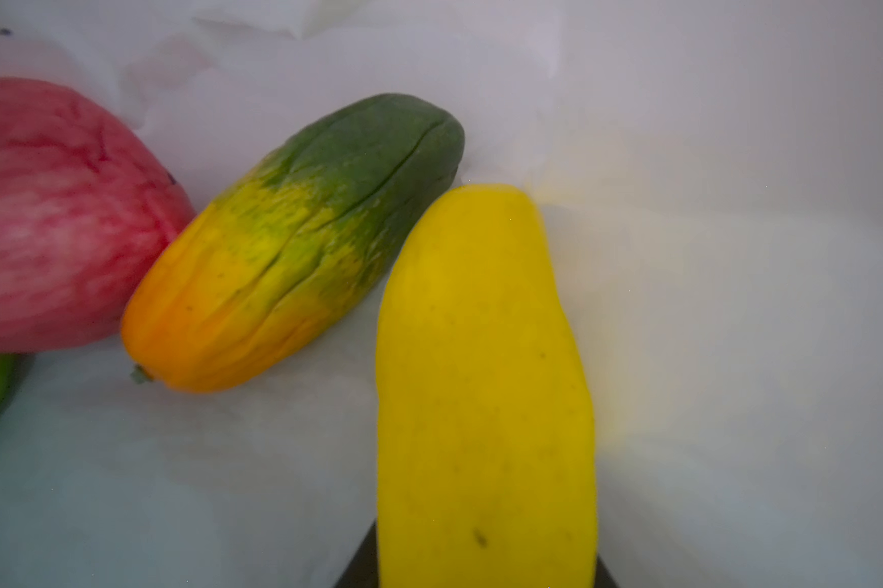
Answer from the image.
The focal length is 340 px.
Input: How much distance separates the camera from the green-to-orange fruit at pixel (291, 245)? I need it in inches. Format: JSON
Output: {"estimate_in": 3.7}
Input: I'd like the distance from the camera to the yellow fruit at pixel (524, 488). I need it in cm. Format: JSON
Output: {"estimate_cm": 6.0}
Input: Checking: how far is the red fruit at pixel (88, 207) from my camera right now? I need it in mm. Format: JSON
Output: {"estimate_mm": 89}
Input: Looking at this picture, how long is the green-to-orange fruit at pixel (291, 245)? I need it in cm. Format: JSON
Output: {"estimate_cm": 12.1}
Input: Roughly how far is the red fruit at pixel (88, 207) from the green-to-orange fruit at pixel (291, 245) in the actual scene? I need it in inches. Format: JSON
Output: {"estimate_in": 2.0}
